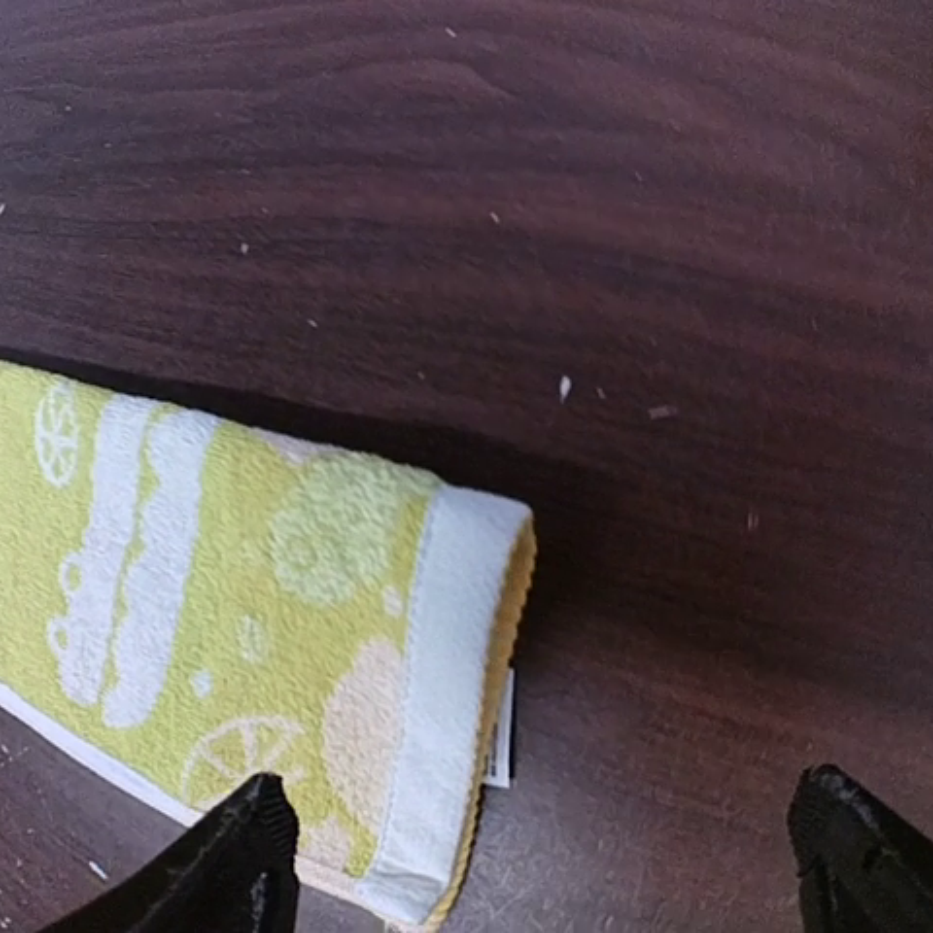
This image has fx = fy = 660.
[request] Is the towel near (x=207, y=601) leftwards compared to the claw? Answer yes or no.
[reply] yes
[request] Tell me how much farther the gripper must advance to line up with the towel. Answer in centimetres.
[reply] about 6.8 centimeters
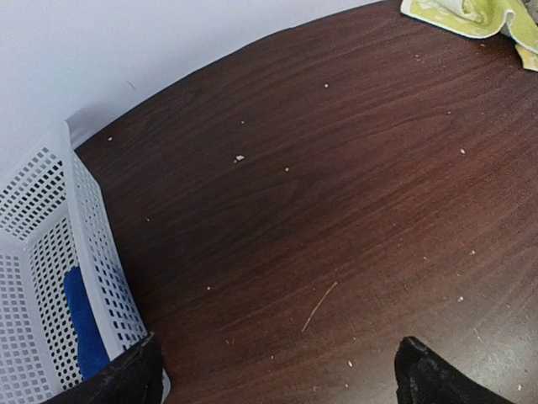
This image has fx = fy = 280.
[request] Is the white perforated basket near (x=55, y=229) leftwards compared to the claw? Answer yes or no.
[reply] yes
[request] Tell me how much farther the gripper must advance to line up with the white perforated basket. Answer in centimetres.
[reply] about 21.4 centimeters
